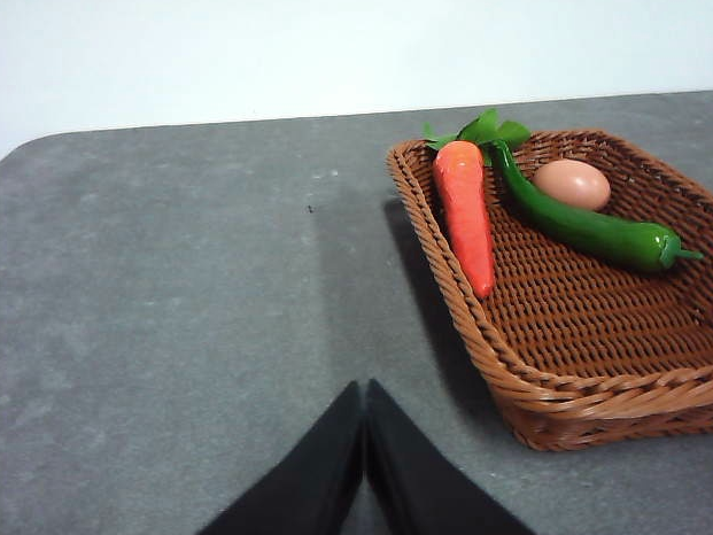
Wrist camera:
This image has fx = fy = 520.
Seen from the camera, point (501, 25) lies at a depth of 26.9 inches.
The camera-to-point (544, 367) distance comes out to 11.2 inches.
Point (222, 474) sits 9.8 inches from the camera.
